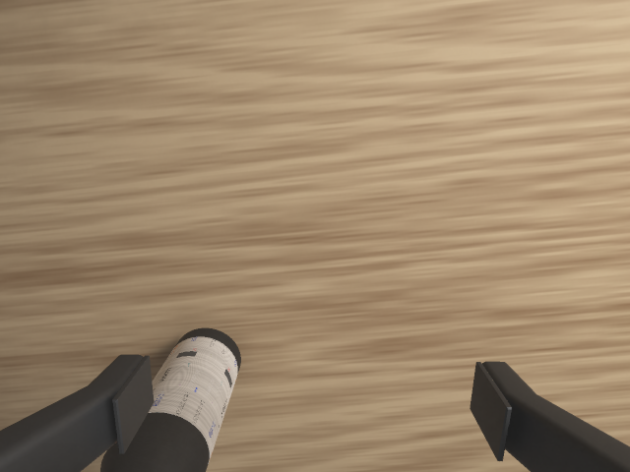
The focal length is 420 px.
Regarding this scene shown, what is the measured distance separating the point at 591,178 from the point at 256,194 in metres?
0.250

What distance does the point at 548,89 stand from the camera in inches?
11.55

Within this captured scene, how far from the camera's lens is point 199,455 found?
235 mm

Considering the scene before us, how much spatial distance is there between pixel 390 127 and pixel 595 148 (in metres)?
0.151

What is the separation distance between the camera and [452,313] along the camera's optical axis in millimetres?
338

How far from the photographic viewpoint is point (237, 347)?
0.348 m

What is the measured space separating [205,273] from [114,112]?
13.6 cm

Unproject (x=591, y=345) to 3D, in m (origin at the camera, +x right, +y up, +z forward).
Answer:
(0.229, -0.091, 0.345)

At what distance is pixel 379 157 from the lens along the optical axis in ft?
1.007

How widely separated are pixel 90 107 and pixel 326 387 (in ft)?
0.945

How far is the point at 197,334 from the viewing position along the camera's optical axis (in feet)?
1.094

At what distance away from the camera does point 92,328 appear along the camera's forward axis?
0.346 metres

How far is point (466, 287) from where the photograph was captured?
33.3cm

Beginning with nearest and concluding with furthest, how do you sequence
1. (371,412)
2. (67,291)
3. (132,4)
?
1. (132,4)
2. (67,291)
3. (371,412)

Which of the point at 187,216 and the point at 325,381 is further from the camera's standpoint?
the point at 325,381

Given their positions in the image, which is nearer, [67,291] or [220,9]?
[220,9]

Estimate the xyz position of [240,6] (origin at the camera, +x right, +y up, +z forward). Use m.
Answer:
(-0.050, 0.156, 0.282)
